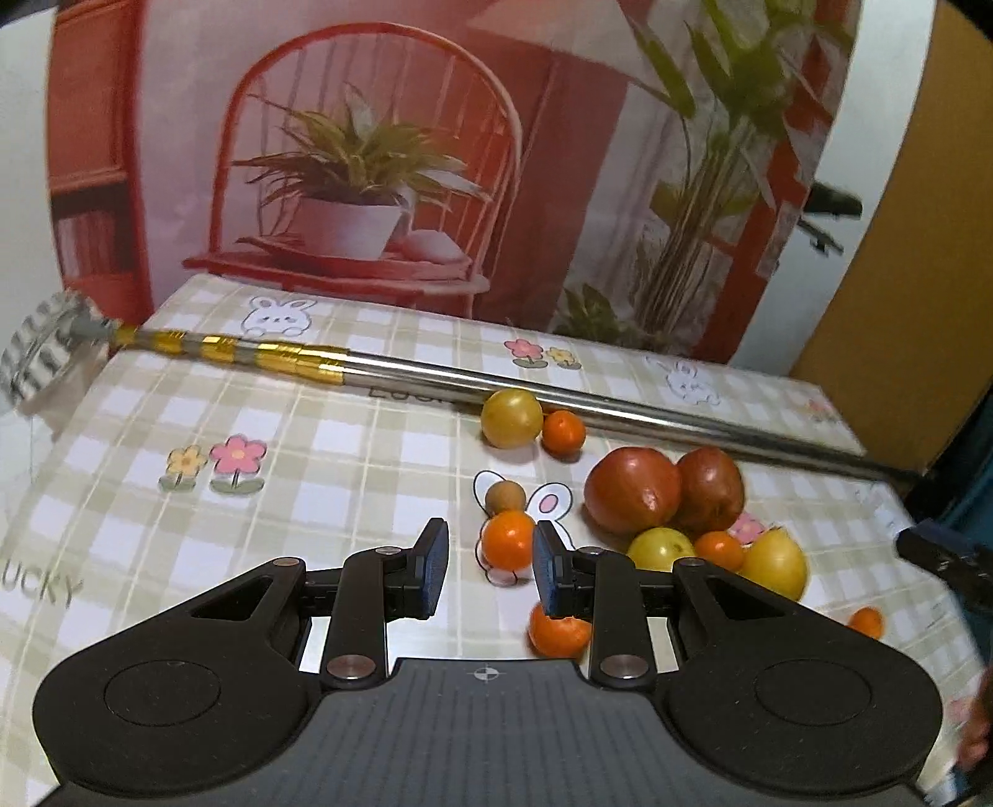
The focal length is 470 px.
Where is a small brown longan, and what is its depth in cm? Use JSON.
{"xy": [504, 497], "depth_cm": 30.3}
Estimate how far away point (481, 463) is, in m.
0.35
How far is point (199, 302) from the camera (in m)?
0.43
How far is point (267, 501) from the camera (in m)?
0.28
